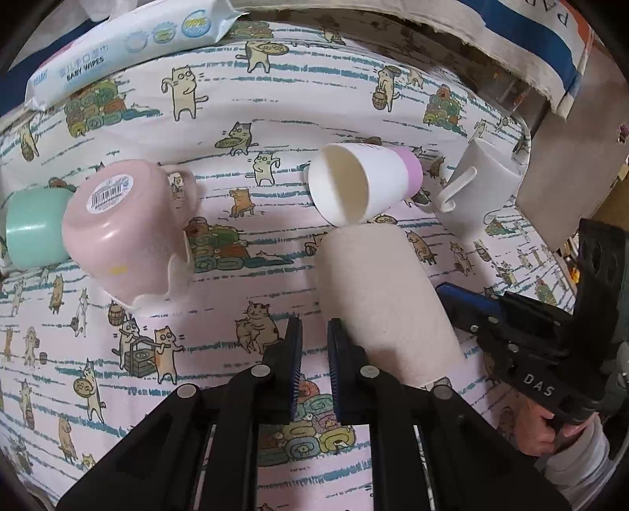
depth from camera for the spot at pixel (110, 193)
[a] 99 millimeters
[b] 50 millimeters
a

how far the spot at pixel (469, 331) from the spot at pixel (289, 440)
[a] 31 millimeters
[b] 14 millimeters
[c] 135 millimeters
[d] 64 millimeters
c

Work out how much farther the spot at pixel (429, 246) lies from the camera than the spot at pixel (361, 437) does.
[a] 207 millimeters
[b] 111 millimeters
b

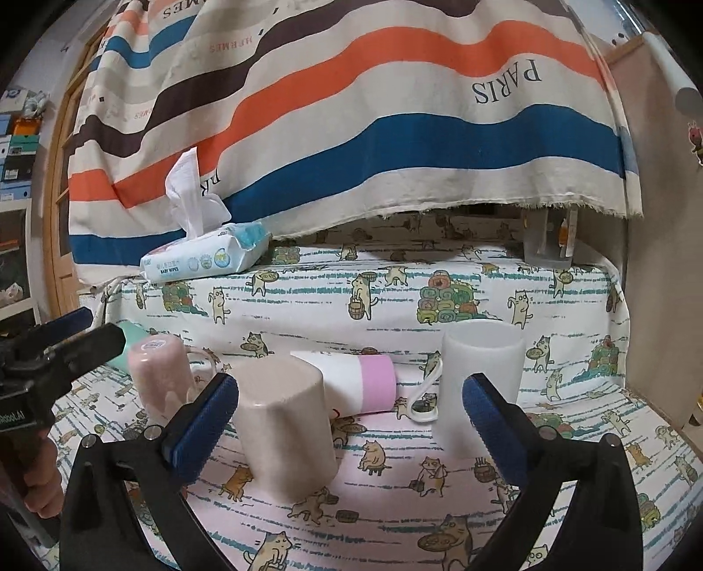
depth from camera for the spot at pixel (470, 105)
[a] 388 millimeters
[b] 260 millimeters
b

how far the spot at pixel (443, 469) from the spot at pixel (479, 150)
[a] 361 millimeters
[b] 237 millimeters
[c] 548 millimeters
a

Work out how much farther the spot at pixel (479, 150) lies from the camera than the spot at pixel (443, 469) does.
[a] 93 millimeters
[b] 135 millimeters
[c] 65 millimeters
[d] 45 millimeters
a

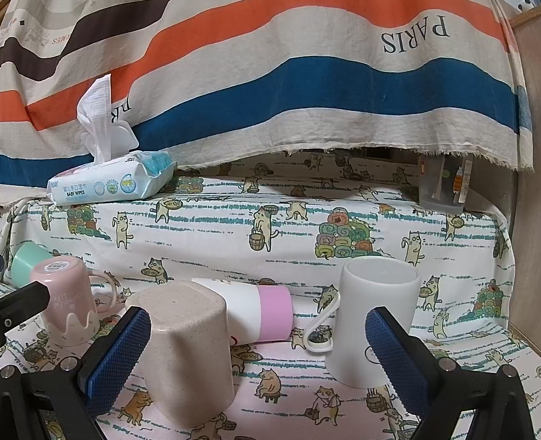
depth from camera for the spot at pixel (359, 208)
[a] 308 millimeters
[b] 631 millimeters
a

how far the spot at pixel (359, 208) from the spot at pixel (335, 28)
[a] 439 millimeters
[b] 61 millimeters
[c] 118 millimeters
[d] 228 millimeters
d

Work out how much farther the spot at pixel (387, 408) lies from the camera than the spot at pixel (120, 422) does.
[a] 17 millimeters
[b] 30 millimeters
b

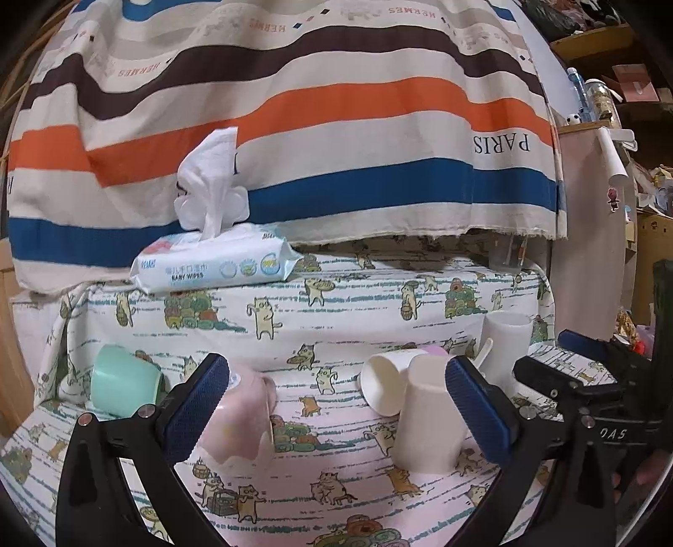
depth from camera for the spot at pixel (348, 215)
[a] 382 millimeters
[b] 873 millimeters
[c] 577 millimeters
a

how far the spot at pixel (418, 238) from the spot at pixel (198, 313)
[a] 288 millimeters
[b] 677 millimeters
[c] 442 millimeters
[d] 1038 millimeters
c

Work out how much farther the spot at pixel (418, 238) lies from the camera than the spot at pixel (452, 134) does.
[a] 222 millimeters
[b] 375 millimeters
a

